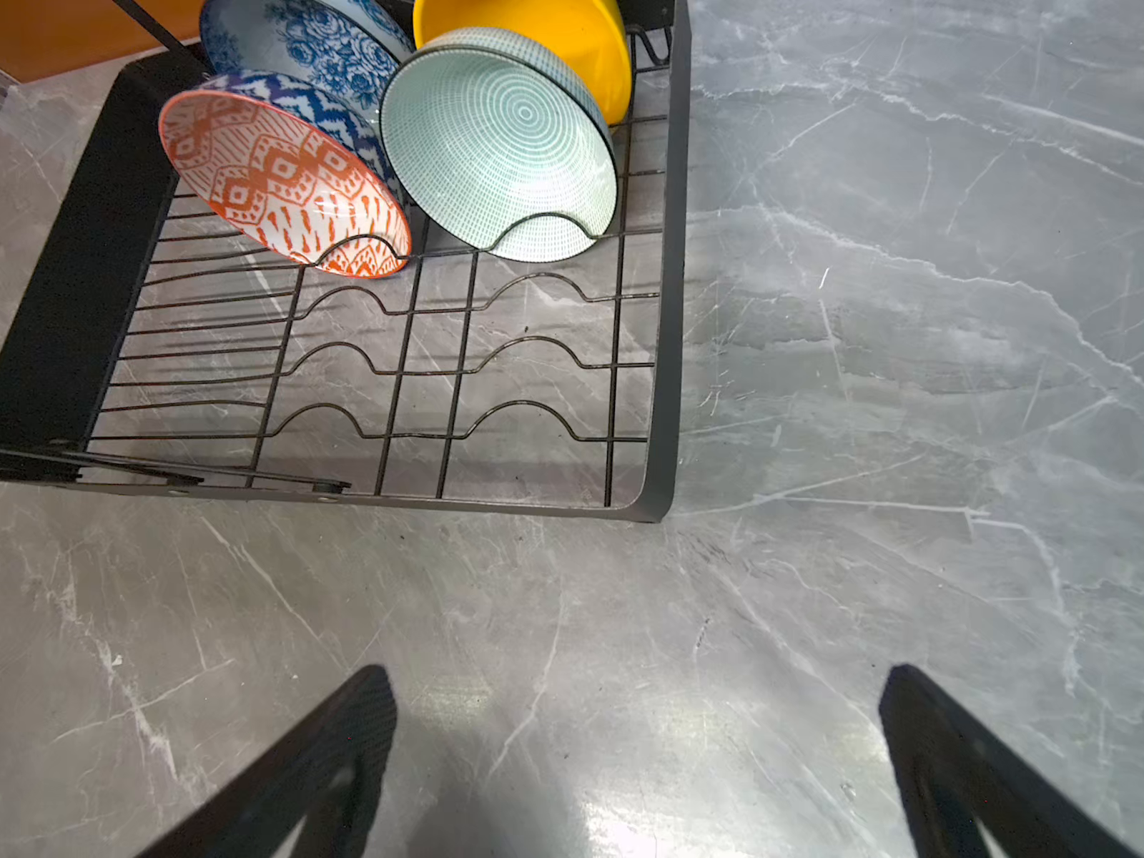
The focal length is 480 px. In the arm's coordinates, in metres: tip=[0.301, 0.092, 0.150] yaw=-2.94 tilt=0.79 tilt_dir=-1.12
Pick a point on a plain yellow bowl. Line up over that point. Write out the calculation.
Plain yellow bowl: pixel (578, 28)
Spot straight below the gripper: (714, 619)
Offset right in the picture ~ -0.047 m
Offset up in the picture ~ 0.268 m
Picture right, in the arm's axes = (cos(yaw), sin(yaw)) = (cos(-2.94), sin(-2.94)) = (-0.980, -0.200)
Picture up, in the arm's axes = (-sin(yaw), cos(yaw)) = (0.200, -0.980)
Move = offset right * picture right + offset up * picture up = -0.047 * (-0.980, -0.200) + 0.268 * (0.200, -0.980) = (0.100, -0.253) m
Goal = tip + move = (0.301, 0.092) + (0.100, -0.253) = (0.401, -0.161) m
Length of the move = sqrt(0.100**2 + (-0.253)**2) = 0.272 m
Lined up before moving (within 0.02 m)? 0.272 >= 0.02, so no
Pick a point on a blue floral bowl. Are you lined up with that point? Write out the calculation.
Blue floral bowl: pixel (292, 37)
Spot straight below the gripper: (714, 619)
Offset right in the picture ~ -0.234 m
Offset up in the picture ~ 0.317 m
Picture right, in the arm's axes = (cos(yaw), sin(yaw)) = (cos(-2.94), sin(-2.94)) = (-0.980, -0.200)
Picture up, in the arm's axes = (-sin(yaw), cos(yaw)) = (0.200, -0.980)
Move = offset right * picture right + offset up * picture up = -0.234 * (-0.980, -0.200) + 0.317 * (0.200, -0.980) = (0.293, -0.264) m
Goal = tip + move = (0.301, 0.092) + (0.293, -0.264) = (0.594, -0.172) m
Length of the move = sqrt(0.293**2 + (-0.264)**2) = 0.394 m
Lined up (within 0.02 m)? 0.394 >= 0.02, so no
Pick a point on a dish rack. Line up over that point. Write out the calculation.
Dish rack: pixel (201, 367)
Spot straight below the gripper: (714, 619)
Offset right in the picture ~ -0.358 m
Offset up in the picture ~ 0.155 m
Picture right, in the arm's axes = (cos(yaw), sin(yaw)) = (cos(-2.94), sin(-2.94)) = (-0.980, -0.200)
Picture up, in the arm's axes = (-sin(yaw), cos(yaw)) = (0.200, -0.980)
Move = offset right * picture right + offset up * picture up = -0.358 * (-0.980, -0.200) + 0.155 * (0.200, -0.980) = (0.382, -0.080) m
Goal = tip + move = (0.301, 0.092) + (0.382, -0.080) = (0.683, 0.012) m
Length of the move = sqrt(0.382**2 + (-0.080)**2) = 0.390 m
Lined up before moving (within 0.02 m)? 0.390 >= 0.02, so no
